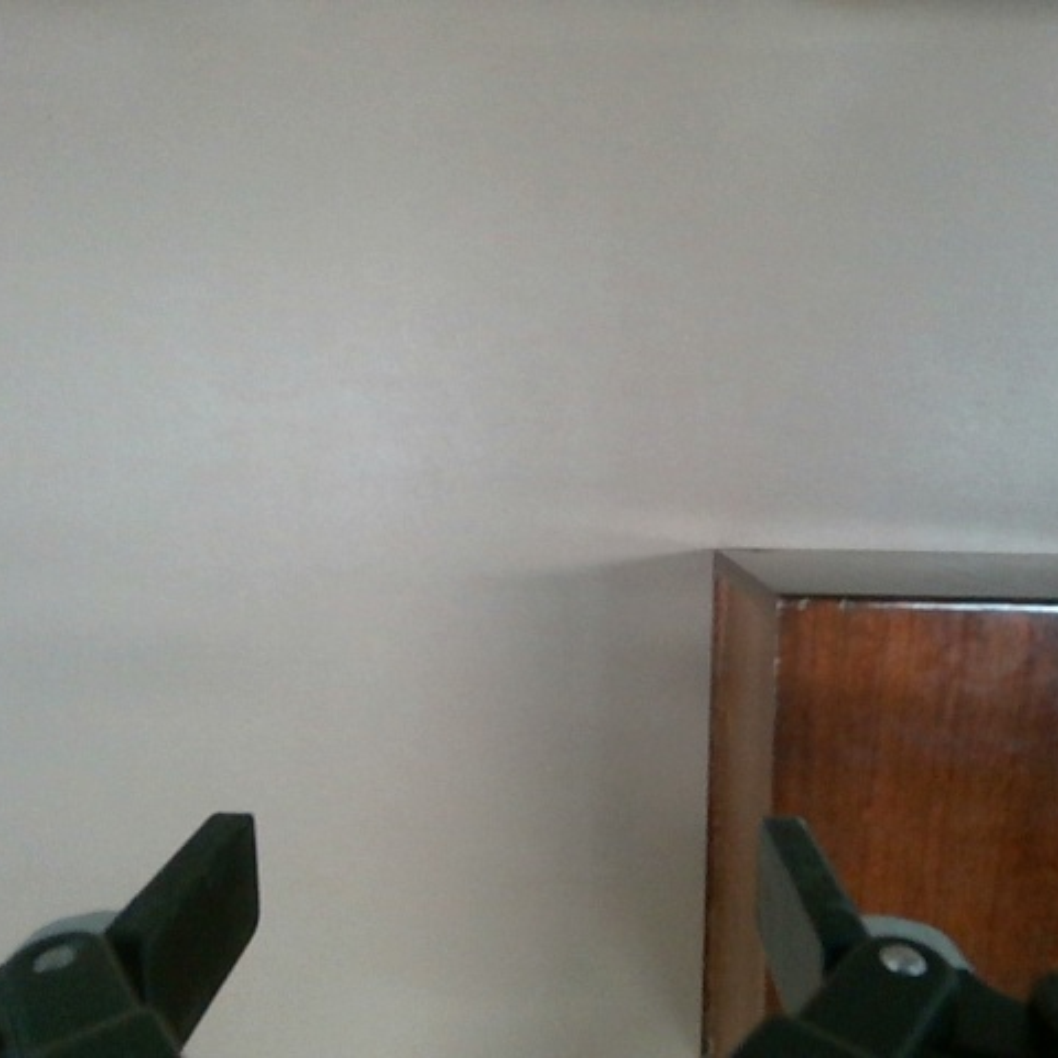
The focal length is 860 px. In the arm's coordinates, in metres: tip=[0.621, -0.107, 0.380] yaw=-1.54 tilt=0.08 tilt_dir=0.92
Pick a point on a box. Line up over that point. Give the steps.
Box: at (1015, 796)
Going straight down, the gripper lands at: (585, 613)
Offset right in the picture ≈ 0.176 m
Offset up in the picture ≈ -0.048 m
Picture right, in the arm's axes = (cos(yaw), sin(yaw)) = (cos(-1.54), sin(-1.54)) = (0.031, -1.000)
Picture up, in the arm's axes = (-sin(yaw), cos(yaw)) = (1.000, 0.031)
Move = offset right × picture right + offset up × picture up = 0.176 × (0.031, -1.000) + (-0.048) × (1.000, 0.031) = (-0.043, -0.177) m
Target = tip + move = (0.621, -0.107) + (-0.043, -0.177) = (0.578, -0.284) m
Distance to move = √((-0.043)² + (-0.177)²) = 0.182 m
Lined up to begin with (within 0.02 m)? 0.182 ≥ 0.02, so no
